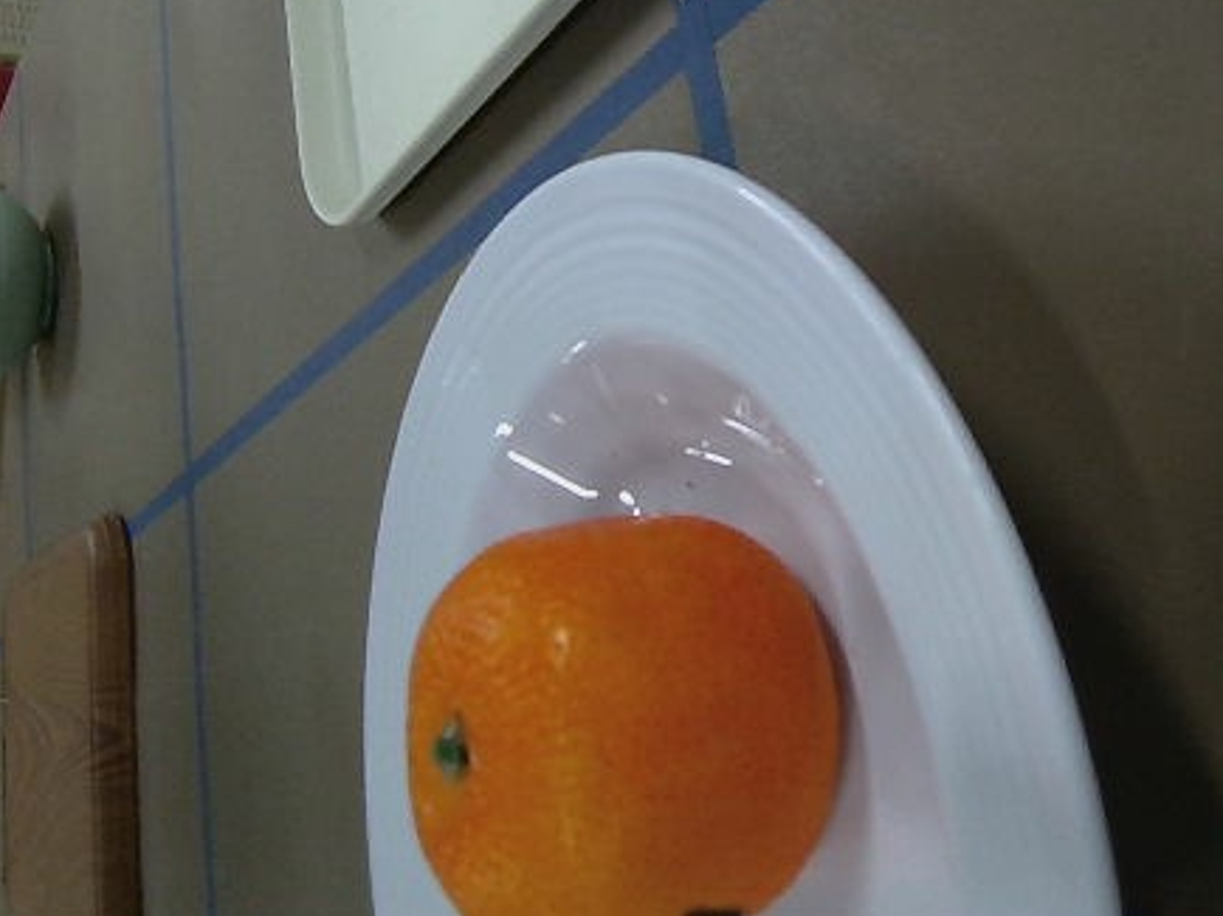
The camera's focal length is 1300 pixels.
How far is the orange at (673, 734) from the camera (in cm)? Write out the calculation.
Real size ≈ 6.2 cm
Opposite edges: (410, 734), (838, 734)
Size in pixels = 838 − 410 = 428 px
Depth = focal length × real size / size in pixels = 1300 × 6.2 / 428 = 18.8 cm
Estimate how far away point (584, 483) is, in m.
0.25
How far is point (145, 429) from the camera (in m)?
0.62
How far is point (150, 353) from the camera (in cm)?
61.2
